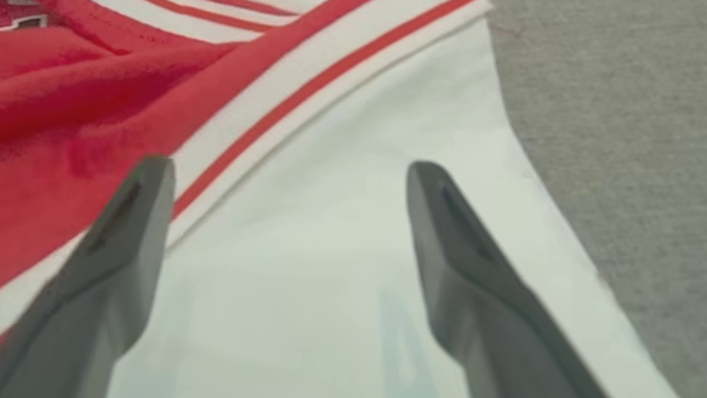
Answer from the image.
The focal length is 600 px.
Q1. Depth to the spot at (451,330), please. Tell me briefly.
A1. About 0.089 m.

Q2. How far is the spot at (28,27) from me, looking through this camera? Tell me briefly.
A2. Depth: 0.169 m.

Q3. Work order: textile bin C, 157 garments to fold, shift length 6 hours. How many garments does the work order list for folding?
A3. The work order lists 157 garments to fold.

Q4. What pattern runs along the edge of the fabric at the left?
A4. Red and white stripes

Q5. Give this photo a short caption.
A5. Gripper above red striped fabric

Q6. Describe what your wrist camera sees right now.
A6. Two grey gripper fingers reach in from the bottom of the view, over a smooth, pale white sheet-like surface. A red piece of fabric with red and white striped trim lies at the upper left. A plain grey textured surface shows along the right side.

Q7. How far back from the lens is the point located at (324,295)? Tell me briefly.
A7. I'd say 0.132 m.

